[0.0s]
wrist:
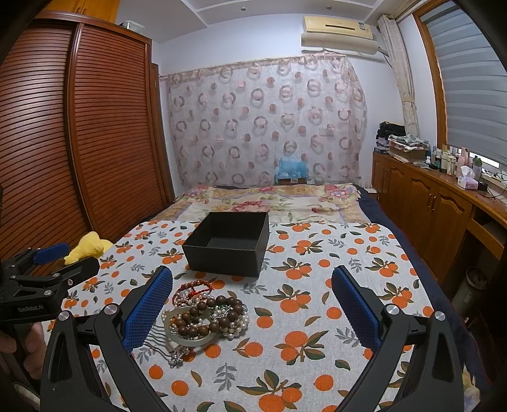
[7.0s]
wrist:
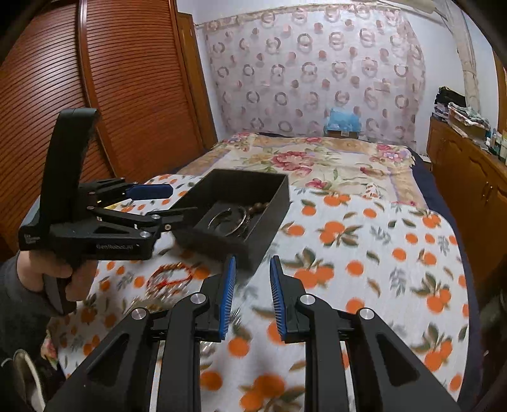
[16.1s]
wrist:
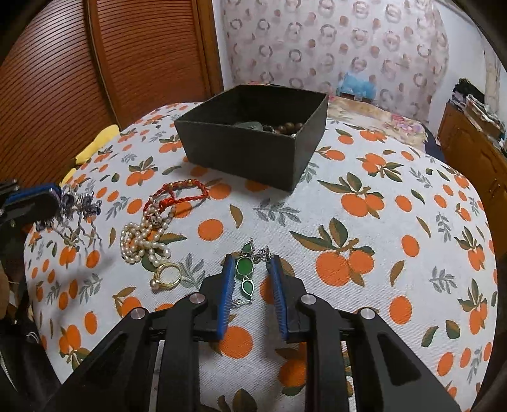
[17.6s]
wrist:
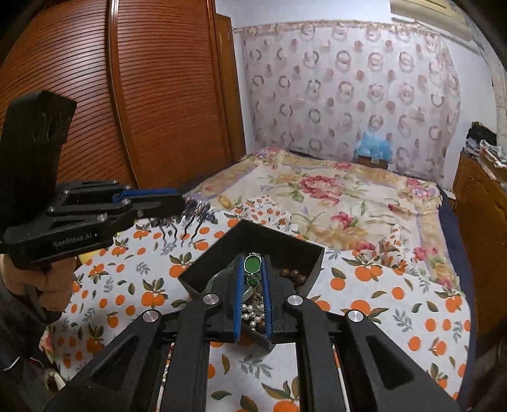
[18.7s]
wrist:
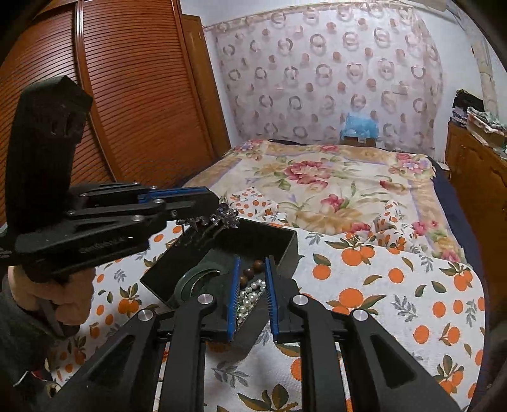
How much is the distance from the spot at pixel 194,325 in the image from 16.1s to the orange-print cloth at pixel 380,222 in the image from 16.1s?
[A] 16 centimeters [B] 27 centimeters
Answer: A
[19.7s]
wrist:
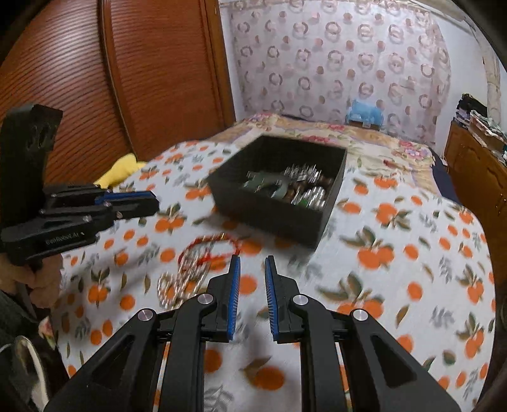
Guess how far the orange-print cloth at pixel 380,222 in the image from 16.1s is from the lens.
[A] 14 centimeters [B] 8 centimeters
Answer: A
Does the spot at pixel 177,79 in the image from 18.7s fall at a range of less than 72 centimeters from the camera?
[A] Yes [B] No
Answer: B
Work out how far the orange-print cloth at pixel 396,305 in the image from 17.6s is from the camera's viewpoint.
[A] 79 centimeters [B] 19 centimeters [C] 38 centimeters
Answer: B
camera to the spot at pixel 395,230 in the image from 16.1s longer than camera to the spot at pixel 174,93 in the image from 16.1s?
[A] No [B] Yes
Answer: A
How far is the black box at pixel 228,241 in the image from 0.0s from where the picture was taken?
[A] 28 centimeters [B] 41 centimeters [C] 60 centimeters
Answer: B
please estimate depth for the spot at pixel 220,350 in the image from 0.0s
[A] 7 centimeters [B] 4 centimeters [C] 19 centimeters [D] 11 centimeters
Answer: C
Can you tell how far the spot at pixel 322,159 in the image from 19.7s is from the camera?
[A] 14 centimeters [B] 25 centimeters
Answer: B
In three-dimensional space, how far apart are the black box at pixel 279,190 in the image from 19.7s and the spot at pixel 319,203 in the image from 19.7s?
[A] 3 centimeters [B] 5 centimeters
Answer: B
